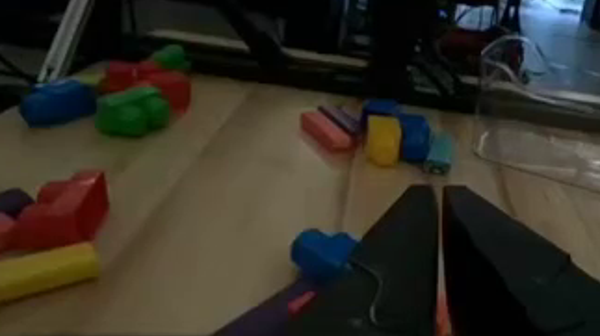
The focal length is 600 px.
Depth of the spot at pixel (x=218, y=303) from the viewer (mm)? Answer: 381 millimetres
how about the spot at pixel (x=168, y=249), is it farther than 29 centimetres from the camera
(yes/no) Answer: yes
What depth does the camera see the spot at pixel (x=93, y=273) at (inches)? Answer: 15.3 inches
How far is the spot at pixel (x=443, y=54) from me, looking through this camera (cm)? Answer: 82.6 centimetres
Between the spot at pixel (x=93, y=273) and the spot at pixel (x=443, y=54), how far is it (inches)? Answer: 23.1 inches
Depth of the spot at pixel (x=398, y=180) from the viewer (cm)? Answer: 55.2 centimetres
